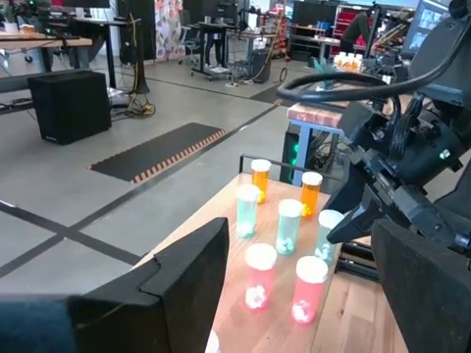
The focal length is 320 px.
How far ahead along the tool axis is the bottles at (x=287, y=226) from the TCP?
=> approx. 22.8 centimeters
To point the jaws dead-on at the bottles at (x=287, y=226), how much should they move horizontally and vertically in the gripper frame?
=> right: 0.1 centimeters; down: 11.9 centimeters
